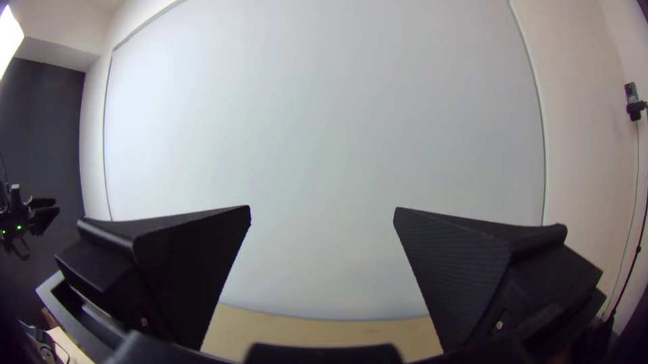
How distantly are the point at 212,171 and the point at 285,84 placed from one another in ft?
1.092

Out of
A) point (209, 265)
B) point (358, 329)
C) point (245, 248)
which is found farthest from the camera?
point (245, 248)

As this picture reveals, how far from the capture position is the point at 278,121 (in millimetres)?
591

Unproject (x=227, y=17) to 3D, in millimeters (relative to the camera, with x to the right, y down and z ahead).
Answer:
(-315, -451, 620)

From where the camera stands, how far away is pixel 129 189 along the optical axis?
2.427 ft

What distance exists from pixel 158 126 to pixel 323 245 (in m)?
0.693

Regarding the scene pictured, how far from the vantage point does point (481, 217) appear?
49.6 centimetres

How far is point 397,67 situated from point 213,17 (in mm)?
626

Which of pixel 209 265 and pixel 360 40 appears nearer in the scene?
pixel 209 265

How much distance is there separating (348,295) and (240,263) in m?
0.339

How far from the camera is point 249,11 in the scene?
1.974 feet

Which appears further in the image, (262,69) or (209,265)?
(262,69)

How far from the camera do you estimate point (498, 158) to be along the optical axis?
0.487 m

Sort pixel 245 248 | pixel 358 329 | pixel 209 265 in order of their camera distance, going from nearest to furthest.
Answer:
pixel 209 265, pixel 358 329, pixel 245 248

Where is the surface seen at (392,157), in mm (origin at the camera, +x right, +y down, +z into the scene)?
(167, 8, 540)

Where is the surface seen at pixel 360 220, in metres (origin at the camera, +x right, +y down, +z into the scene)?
(0.095, 0.167, 0.558)

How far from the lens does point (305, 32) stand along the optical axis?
0.567 metres

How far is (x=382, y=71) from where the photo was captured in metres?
0.534

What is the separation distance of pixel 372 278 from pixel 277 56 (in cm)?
65.6

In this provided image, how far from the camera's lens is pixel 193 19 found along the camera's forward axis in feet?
2.142

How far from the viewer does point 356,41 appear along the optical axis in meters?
0.542

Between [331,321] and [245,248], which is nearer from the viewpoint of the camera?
[331,321]

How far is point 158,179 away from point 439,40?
1011 millimetres
